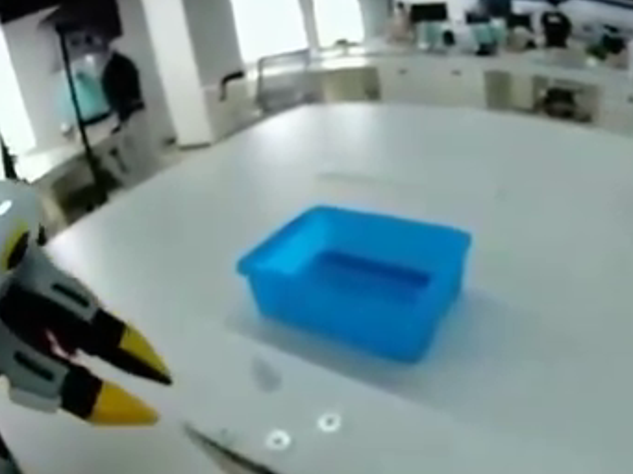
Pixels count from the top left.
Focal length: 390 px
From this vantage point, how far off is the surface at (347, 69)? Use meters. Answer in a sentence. The surface at (347, 69) lies at roughly 2.985 m from the camera.
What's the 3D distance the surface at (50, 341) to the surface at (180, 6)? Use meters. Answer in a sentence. The direct distance between the surface at (50, 341) and the surface at (180, 6) works out to 3.727 m.
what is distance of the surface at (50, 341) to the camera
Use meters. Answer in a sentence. The distance from the camera to the surface at (50, 341) is 0.195 m.
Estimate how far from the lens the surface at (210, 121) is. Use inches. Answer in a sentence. The estimated depth of the surface at (210, 121) from the camera is 138.4 in.
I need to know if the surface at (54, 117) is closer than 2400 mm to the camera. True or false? false
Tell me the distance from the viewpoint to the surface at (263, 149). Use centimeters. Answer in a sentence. The distance between the lens and the surface at (263, 149) is 85.8 cm.
